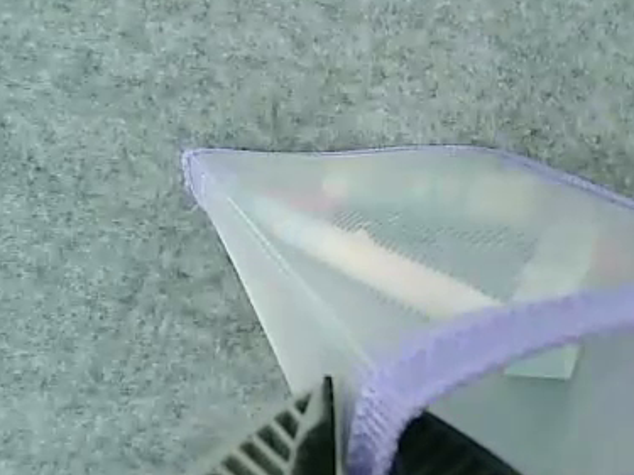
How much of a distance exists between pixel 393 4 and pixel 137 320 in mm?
165

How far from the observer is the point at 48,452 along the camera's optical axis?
0.278 meters

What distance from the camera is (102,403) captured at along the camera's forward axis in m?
0.283

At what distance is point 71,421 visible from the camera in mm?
281

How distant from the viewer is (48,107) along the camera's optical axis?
299 millimetres

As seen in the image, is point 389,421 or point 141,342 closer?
point 389,421

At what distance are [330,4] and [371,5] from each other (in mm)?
17

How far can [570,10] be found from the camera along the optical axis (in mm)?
334

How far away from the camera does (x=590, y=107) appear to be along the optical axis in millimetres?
327

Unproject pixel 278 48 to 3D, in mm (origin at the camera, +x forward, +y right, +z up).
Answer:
(314, -15, 76)

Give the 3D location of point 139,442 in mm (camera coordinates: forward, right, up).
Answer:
(282, -64, -74)

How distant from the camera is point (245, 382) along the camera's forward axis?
11.43 inches

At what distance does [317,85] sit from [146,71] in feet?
0.215

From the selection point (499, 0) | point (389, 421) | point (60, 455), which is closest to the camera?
point (389, 421)

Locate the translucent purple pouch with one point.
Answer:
[538, 332]

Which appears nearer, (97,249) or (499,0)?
(97,249)

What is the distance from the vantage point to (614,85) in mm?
330

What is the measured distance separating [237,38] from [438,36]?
0.083 meters
